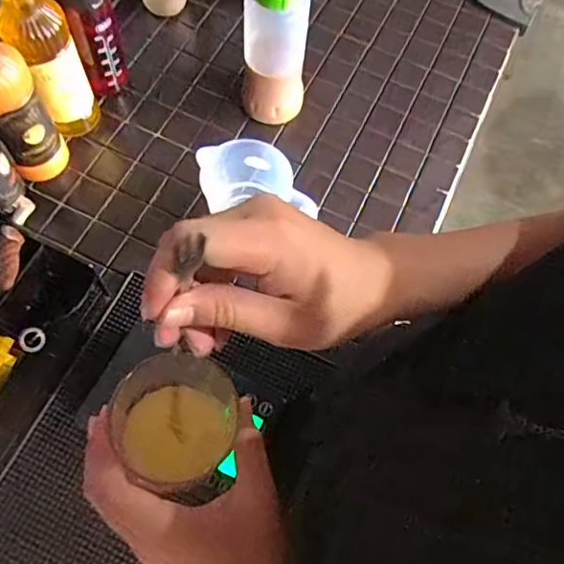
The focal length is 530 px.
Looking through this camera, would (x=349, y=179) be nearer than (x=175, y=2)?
Yes

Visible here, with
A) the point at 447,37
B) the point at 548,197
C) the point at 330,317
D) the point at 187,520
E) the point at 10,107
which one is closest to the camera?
the point at 330,317

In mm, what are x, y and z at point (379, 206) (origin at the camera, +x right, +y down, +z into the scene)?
(132, -103, 718)

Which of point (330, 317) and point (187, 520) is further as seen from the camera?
point (187, 520)

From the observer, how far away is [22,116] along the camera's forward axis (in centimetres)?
60.4

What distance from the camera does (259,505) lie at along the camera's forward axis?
1.080 feet

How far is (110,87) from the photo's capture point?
29.81 inches

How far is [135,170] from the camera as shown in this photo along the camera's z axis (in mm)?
732

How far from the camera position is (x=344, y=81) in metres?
0.813

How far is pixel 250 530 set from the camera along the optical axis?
1.050ft

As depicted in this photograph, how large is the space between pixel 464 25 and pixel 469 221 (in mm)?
942

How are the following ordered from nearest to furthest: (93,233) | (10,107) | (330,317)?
(330,317), (10,107), (93,233)

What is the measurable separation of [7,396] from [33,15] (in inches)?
16.31

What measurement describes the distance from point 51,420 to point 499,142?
69.76 inches

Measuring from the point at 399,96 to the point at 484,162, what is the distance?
1.159 meters

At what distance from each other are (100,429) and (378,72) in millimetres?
701

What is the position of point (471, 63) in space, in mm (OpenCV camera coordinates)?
(304, -350, 842)

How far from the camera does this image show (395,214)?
28.34 inches

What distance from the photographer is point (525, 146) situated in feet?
6.126

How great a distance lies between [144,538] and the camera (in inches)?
12.19

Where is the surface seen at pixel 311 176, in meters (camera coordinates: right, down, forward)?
(0.041, -0.146, 0.734)

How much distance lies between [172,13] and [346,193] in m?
0.413

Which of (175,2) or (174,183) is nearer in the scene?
(174,183)
